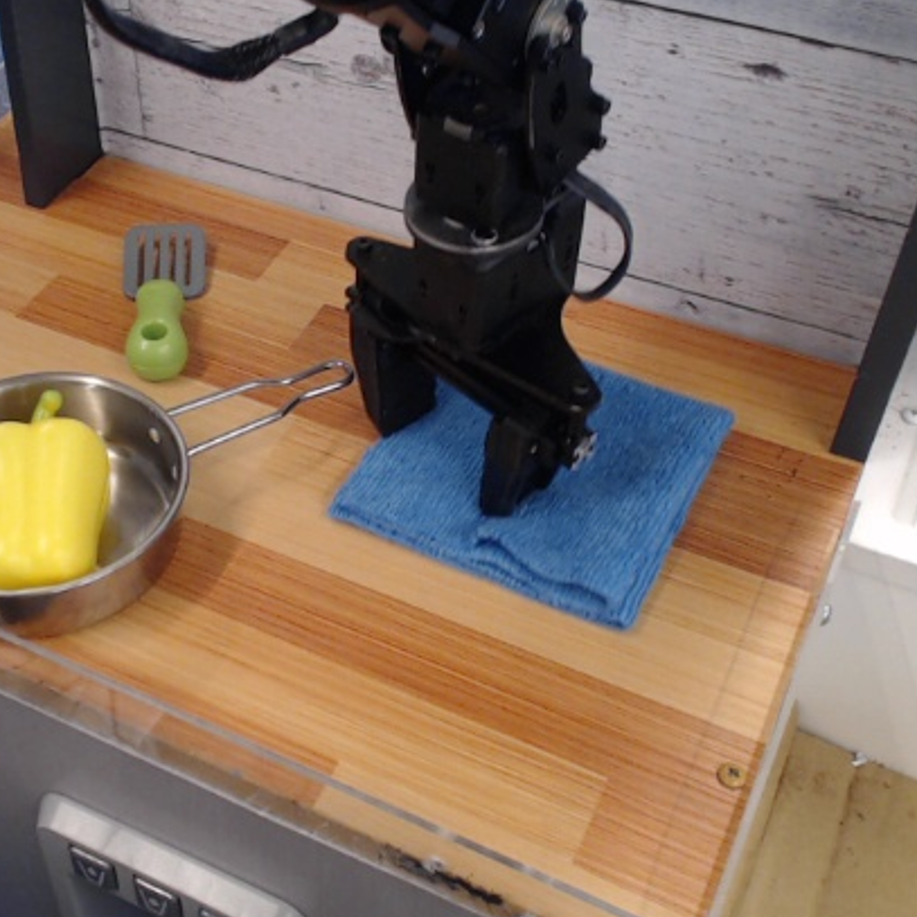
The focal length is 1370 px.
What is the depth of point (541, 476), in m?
0.453
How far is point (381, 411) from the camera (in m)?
0.473
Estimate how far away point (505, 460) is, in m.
0.420
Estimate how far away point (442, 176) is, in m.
0.373
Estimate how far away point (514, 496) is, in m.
0.432
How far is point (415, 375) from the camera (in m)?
0.474
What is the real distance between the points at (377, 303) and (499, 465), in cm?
6.8
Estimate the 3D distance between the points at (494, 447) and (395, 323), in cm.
5.6
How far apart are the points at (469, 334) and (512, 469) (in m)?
0.046
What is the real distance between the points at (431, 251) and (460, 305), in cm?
2.5
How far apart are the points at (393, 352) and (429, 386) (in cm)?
3.4
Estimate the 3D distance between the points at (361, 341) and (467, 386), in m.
0.041
